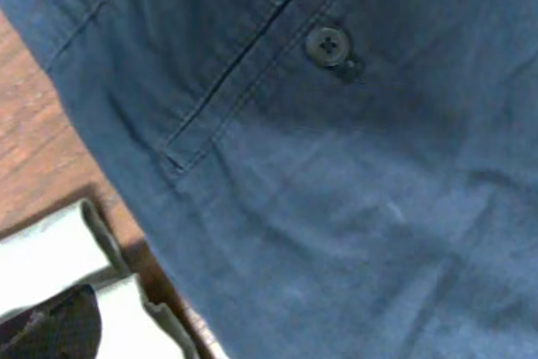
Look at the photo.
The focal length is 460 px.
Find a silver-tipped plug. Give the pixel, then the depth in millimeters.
I can't find the silver-tipped plug in this picture.

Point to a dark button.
x=324, y=42

